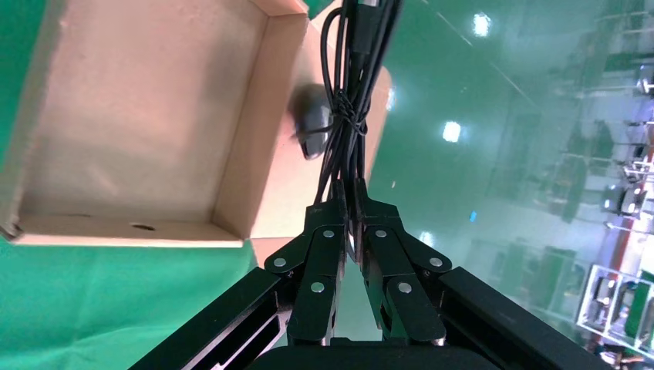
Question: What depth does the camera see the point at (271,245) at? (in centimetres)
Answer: 36.5 centimetres

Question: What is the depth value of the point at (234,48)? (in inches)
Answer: 13.0 inches

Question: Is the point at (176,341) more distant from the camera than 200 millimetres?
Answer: no

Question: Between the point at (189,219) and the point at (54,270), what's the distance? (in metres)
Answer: 0.111 metres

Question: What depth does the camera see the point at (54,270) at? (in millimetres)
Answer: 268 millimetres

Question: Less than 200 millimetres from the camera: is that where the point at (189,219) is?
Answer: no

